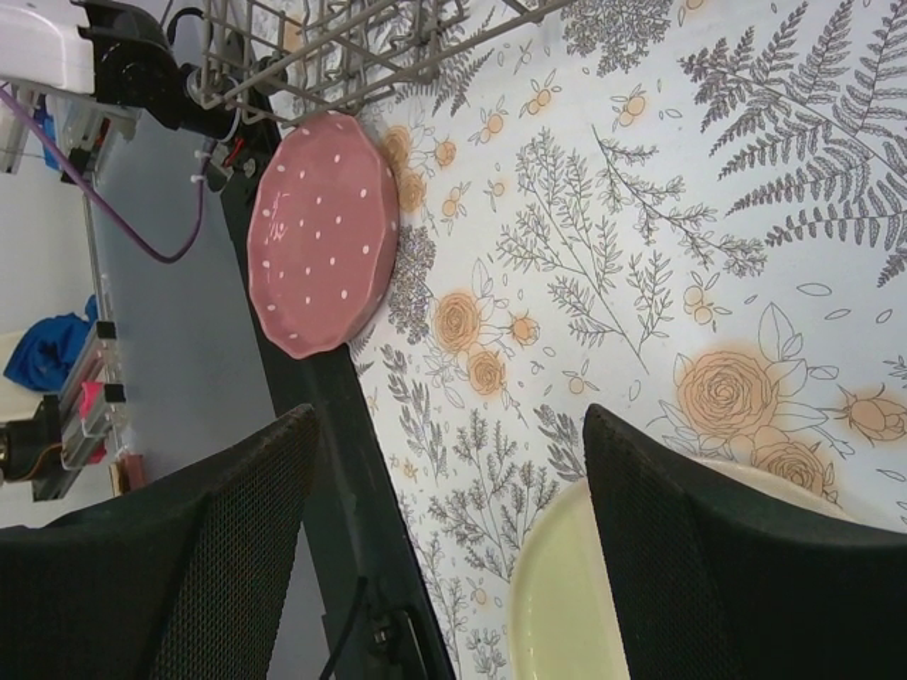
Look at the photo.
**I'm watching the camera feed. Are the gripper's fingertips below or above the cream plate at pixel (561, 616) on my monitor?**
Above.

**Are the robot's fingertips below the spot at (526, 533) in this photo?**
No.

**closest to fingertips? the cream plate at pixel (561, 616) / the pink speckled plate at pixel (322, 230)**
The cream plate.

